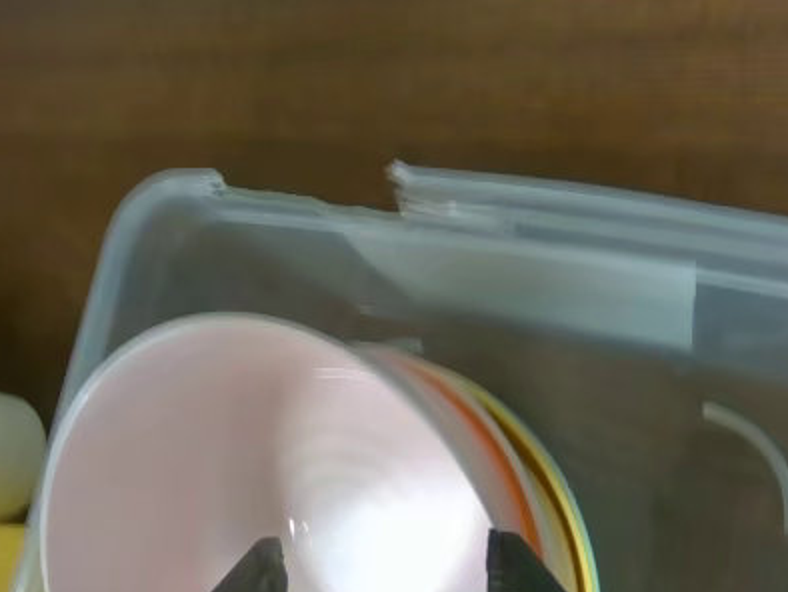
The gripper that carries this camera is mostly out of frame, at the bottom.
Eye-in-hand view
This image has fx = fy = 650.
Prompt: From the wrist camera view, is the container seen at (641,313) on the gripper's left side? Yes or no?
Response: No.

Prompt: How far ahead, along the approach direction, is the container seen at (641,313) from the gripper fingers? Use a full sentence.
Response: The forward distance from the fingertips along the gripper's axis to the container seen at (641,313) is 71 millimeters.

